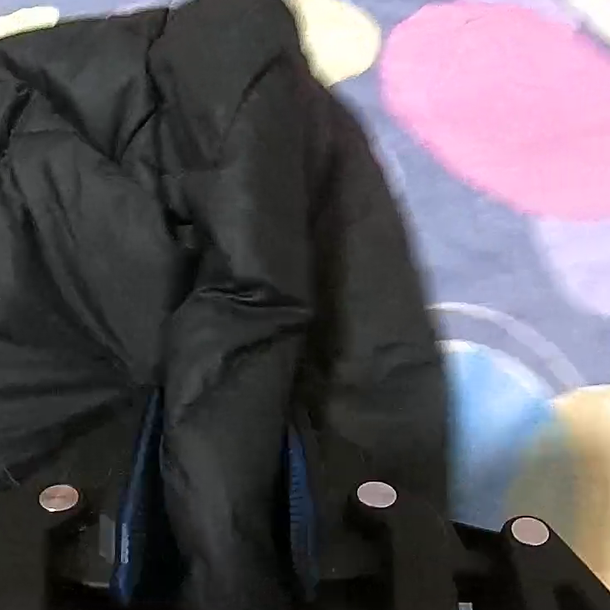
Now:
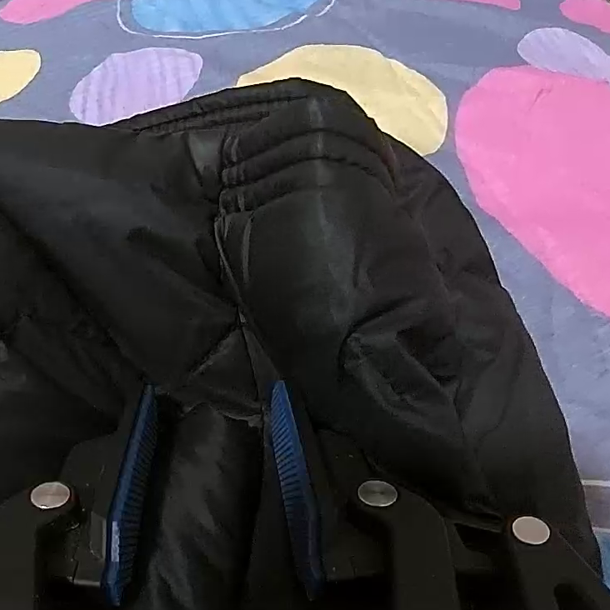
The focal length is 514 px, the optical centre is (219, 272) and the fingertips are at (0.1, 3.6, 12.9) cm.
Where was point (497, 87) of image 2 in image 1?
[431, 18]
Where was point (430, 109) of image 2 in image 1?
[366, 39]
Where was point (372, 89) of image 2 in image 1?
[322, 26]
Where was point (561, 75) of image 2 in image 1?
[494, 6]
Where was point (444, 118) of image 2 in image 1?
[376, 45]
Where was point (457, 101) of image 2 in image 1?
[389, 30]
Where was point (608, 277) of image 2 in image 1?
[501, 162]
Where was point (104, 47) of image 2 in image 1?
[110, 2]
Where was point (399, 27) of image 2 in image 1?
out of view
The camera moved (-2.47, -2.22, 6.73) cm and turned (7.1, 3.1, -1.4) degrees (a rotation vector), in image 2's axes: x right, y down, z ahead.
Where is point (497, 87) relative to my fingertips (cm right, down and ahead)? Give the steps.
Same point in image 1: (431, 18)
Lens distortion: too large to triangulate
Depth ≈ 21.7 cm
Right of the camera ≈ 13.9 cm
Down from the camera ≈ -9.2 cm
From the fingertips = (right, down, depth) - fingertips = (13.9, -9.2, 21.7) - (0.1, 3.6, 12.9) = (13.8, -12.8, 8.8) cm
Between the fingers? no
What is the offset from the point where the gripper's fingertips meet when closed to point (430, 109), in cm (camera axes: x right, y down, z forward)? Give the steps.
Same point in image 1: (366, 39)
Lens distortion: significant, but it mostly cancels in the depth
Without the rotation = (366, 39) rotated by (-7.1, -3.1, 1.4) degrees = (335, 118)
Parallax in x = 335 - 430 = -95 px
Pixels from centre = 335 - 219 = 116 px
Depth = (focal length * move right - pixels from centre * move ahead) / parallax = (514 * (-2.47) - 116 * 6.73) / (-95) = (-1269.58 - 780.68) / (-95) = -2050.26 / (-95) = 21.6 cm
Right of the camera ≈ 9.8 cm
Down from the camera ≈ -7.6 cm
From the fingertips = (right, down, depth) - fingertips = (9.8, -7.6, 21.6) - (0.1, 3.6, 12.9) = (9.7, -11.2, 8.7) cm
Between the fingers? no
